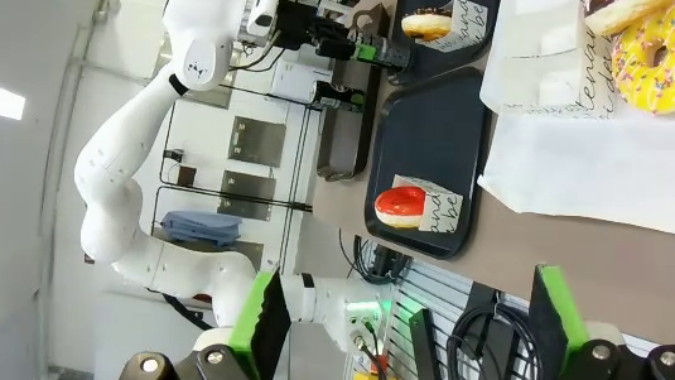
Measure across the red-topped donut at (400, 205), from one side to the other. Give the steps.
True span ≈ 5.5 cm
Opposite edges: (400, 187), (400, 227)
Span in pixels = 227 - 187 = 40 px
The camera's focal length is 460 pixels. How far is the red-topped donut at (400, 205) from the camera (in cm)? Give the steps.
Depth = focal length · true span / span in pixels = 460 · 5.5 / 40 = 63.2 cm
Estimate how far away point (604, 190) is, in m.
0.363
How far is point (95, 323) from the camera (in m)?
3.471
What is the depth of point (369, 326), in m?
1.015
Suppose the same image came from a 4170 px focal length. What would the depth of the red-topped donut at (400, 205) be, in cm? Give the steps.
Depth = focal length · true span / span in pixels = 4170 · 5.5 / 40 = 573.4 cm
